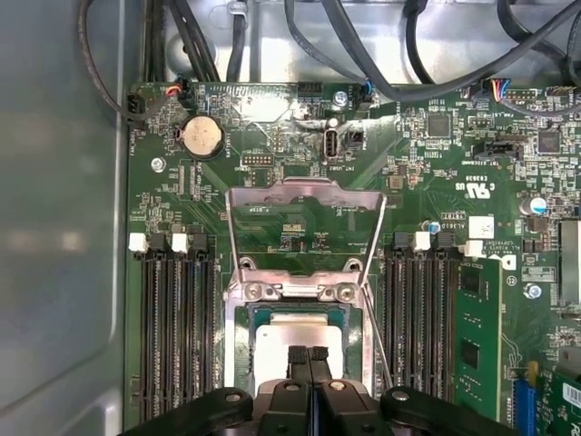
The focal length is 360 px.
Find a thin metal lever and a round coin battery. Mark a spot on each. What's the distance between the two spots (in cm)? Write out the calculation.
Thin metal lever: pixel (377, 336), depth ≈ 18.3 cm
Round coin battery: pixel (202, 136), depth ≈ 18.1 cm
Gap across the image ≈ 13.4 cm
Depth gap = 18.3 - 18.1 = 0.2 cm
Straight-line distance = √(gap across the image² + depth gap²) = √(13.4² + 0.2²) = 13.4 cm
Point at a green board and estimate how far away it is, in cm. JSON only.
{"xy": [436, 163], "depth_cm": 18.6}
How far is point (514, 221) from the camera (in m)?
0.185
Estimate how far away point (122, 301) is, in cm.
18.3
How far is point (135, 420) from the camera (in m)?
0.182
